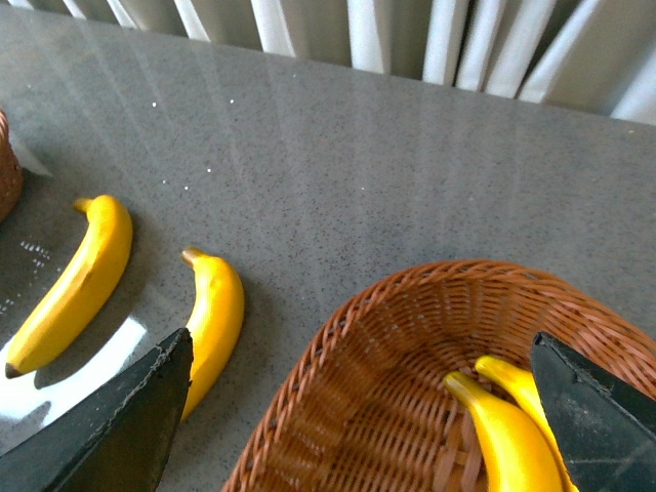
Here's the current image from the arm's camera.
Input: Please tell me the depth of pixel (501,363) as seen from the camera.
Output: Roughly 268 millimeters.
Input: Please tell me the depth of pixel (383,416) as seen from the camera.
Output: Roughly 282 millimeters.
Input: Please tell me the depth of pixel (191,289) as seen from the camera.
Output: Roughly 374 millimeters.
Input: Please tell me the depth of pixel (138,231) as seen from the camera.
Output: Roughly 417 millimeters.
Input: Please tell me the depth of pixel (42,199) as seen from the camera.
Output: Roughly 457 millimeters.
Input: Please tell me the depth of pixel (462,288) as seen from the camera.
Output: Roughly 282 millimeters.
